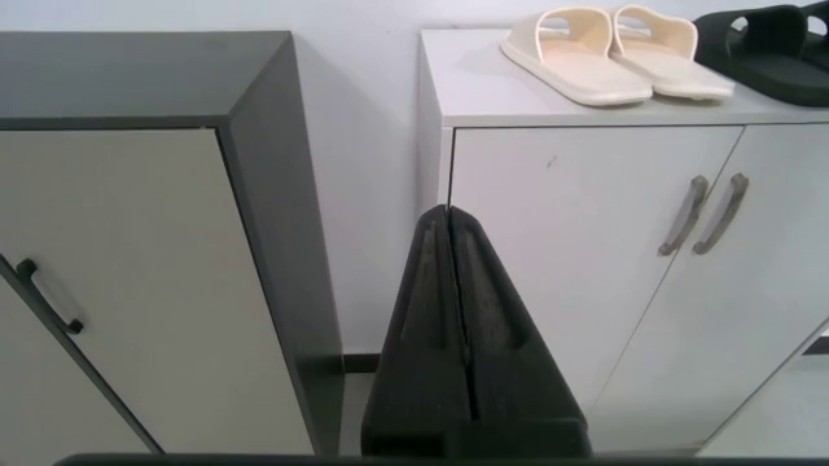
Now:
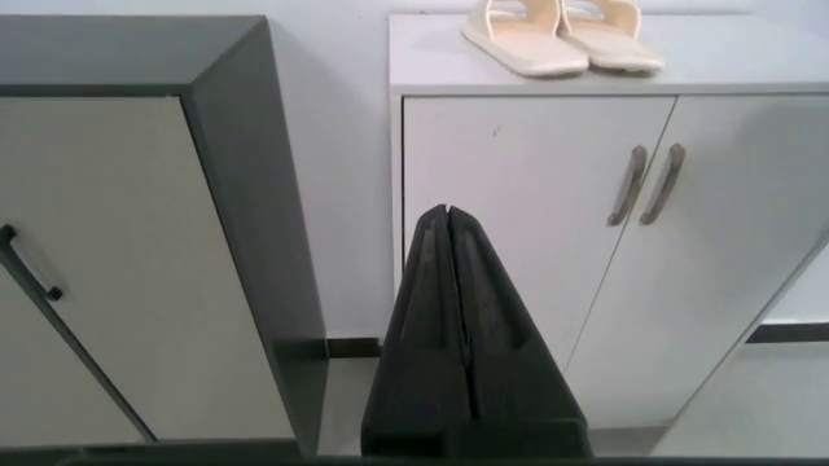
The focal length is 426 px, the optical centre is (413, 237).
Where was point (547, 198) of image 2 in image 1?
[597, 229]
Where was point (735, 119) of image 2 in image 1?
[804, 149]
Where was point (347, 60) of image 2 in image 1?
[377, 75]
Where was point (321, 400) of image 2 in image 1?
[340, 420]
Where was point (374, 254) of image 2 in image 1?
[396, 271]
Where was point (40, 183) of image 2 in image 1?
[64, 217]
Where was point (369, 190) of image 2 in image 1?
[394, 208]
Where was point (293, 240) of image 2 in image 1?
[316, 261]
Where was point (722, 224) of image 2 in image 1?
[777, 254]
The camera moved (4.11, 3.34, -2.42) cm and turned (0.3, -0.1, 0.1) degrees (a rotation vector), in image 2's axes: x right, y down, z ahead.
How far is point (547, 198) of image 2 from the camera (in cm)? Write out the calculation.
Same point in image 1: (597, 229)
Lens distortion: small
Without the rotation = (597, 229) rotated by (-0.3, 0.1, -0.1) degrees = (598, 231)
Shift in x = 598 − 547 = 51 px
Pixels from centre = 598 − 413 = 185 px
Depth = (focal length × move right − pixels from centre × move ahead) / shift = (426 × 4.11 − 185 × (-2.42)) / 51 = (1750.86 − (-447.7)) / 51 = 2198.56 / 51 = 43.1 cm
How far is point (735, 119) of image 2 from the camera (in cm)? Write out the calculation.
Same point in image 1: (804, 149)
Lens distortion: small
Without the rotation = (804, 149) rotated by (-0.3, 0.1, -0.1) degrees = (805, 151)
Shift in x = 805 − 735 = 70 px
Pixels from centre = 805 − 413 = 392 px
Depth = (focal length × move right − pixels from centre × move ahead) / shift = (426 × 4.11 − 392 × (-2.42)) / 70 = (1750.86 − (-948.64)) / 70 = 2699.5 / 70 = 38.6 cm
